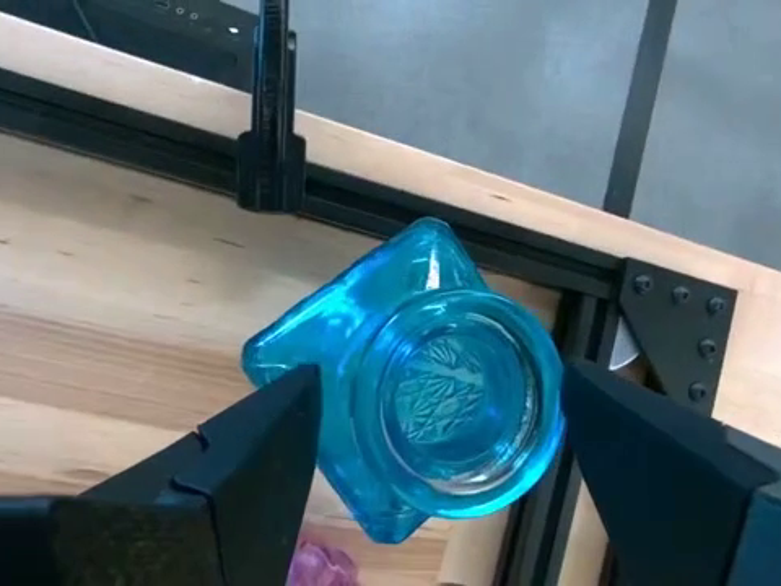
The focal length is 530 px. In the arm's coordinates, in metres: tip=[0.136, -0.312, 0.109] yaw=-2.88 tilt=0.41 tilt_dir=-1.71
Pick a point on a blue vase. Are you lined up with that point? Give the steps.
Blue vase: pixel (433, 355)
Spot straight below the gripper: (439, 378)
Gap right in the picture ≈ -0.001 m
Gap up in the picture ≈ 0.004 m
Picture right, in the arm's axes = (cos(yaw), sin(yaw)) = (cos(-2.88), sin(-2.88)) = (-0.966, -0.259)
Picture up, in the arm's axes = (-sin(yaw), cos(yaw)) = (0.259, -0.966)
Move = gap right * picture right + gap up * picture up = -0.001 * (-0.966, -0.259) + 0.004 * (0.259, -0.966) = (0.002, -0.004) m
Target = tip + move = (0.136, -0.312) + (0.002, -0.004) = (0.138, -0.316) m
Distance to move = sqrt(0.002^2 + (-0.004)^2) = 0.004 m
Lined up (within 0.02 m)? 0.004 < 0.02, so yes
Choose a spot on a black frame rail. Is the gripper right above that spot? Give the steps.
Black frame rail: pixel (610, 287)
Spot straight below the gripper: (439, 378)
Gap right in the picture ≈ 0.103 m
Gap up in the picture ≈ 0.024 m
Picture right, in the arm's axes = (cos(yaw), sin(yaw)) = (cos(-2.88), sin(-2.88)) = (-0.966, -0.259)
Picture up, in the arm's axes = (-sin(yaw), cos(yaw)) = (0.259, -0.966)
Move = gap right * picture right + gap up * picture up = 0.103 * (-0.966, -0.259) + 0.024 * (0.259, -0.966) = (-0.093, -0.050) m
Target = tip + move = (0.136, -0.312) + (-0.093, -0.050) = (0.043, -0.362) m
Distance to move = sqrt((-0.093)^2 + (-0.050)^2) = 0.106 m
Lined up (within 0.02 m)? 0.106 >= 0.02, so no
